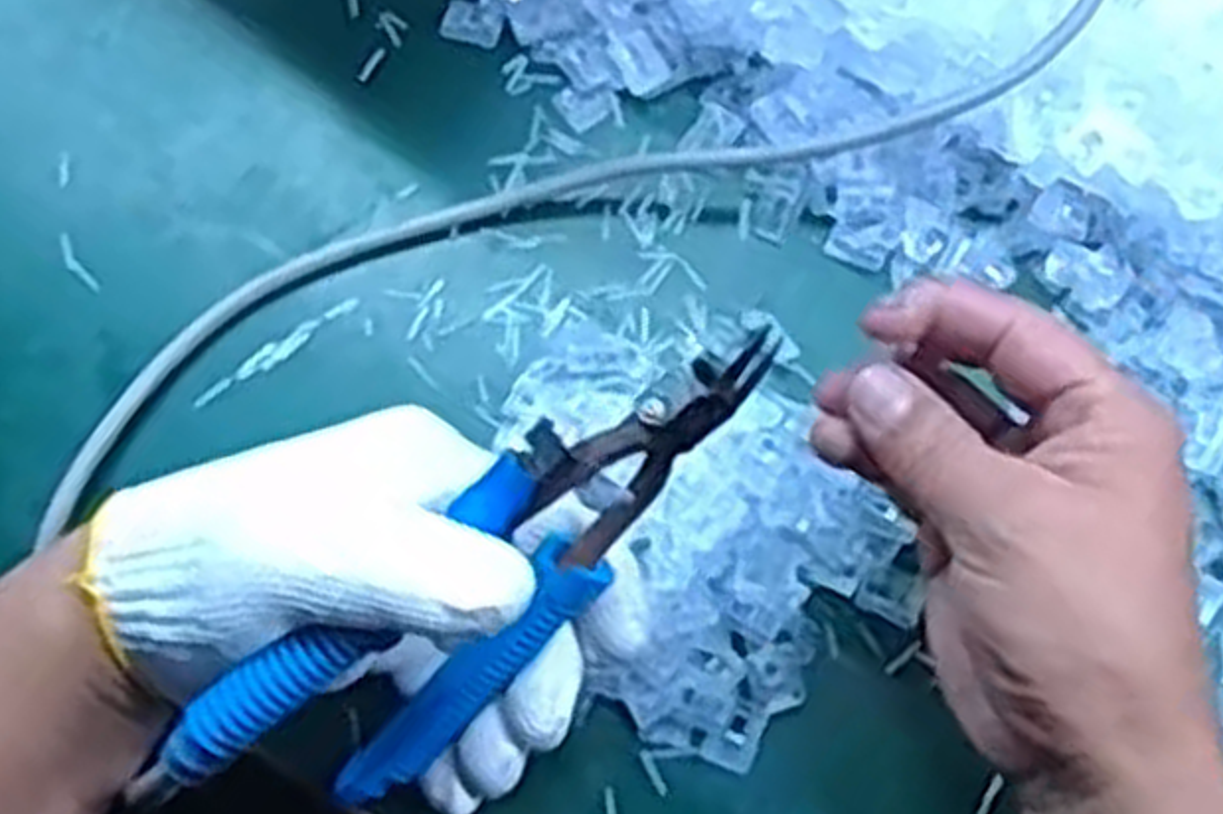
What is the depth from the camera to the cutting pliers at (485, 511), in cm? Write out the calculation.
Edges: (178, 794), (767, 326)
Real span across the line of sight ≈ 20.3 cm
Apparent span = √((767 − 178)² + (794 − 326)²) = 752 px
Focal length ≈ 1580 px
Distance = focal length × real span ÷ apparent span = 1580 × 20.3 ÷ 752 = 42.7 cm
